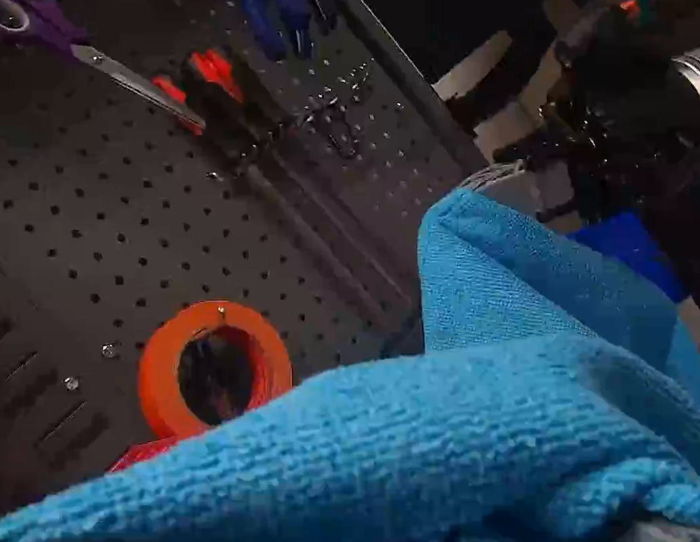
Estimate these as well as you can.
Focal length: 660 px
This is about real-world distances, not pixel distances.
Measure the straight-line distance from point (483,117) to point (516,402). 27.9 inches
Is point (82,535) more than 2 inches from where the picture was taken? Yes
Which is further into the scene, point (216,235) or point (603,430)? Point (216,235)
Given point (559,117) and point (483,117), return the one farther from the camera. Point (483,117)
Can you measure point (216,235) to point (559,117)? 12.9 inches
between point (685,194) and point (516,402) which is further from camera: Point (685,194)
